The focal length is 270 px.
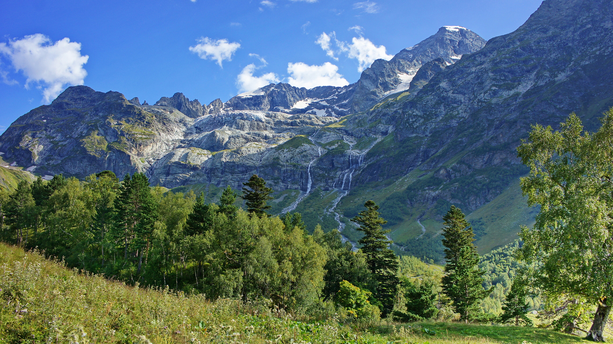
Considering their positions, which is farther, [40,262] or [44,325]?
[40,262]

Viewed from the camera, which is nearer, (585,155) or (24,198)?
(585,155)

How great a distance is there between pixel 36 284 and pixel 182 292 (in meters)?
7.27

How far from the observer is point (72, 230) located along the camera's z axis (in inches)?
2069

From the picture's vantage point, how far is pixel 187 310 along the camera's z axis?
12.4m

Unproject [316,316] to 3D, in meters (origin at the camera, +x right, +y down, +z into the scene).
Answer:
(1.03, 14.74, 27.81)

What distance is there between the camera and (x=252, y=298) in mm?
33031

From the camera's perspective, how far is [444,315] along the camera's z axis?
41594mm

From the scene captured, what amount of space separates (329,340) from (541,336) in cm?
1718

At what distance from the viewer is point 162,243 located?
41.6 m

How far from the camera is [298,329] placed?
12.8 metres

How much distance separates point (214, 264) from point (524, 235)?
1225 inches

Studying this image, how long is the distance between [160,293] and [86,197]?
51831 mm

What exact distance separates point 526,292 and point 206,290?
102 feet

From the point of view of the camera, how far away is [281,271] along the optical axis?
33906 millimetres

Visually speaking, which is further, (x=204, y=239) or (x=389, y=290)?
(x=389, y=290)

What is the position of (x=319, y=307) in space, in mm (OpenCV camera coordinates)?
(1559, 15910, 31797)

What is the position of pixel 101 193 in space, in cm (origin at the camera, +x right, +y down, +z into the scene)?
(-4251, 440, 5619)

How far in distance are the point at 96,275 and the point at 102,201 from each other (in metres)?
44.3

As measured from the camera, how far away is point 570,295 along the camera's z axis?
62.2 feet

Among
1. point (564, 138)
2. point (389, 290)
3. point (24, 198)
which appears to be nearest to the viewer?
point (564, 138)

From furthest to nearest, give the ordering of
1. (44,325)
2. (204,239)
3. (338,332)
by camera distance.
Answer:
(204,239), (338,332), (44,325)

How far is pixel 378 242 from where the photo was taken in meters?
45.7
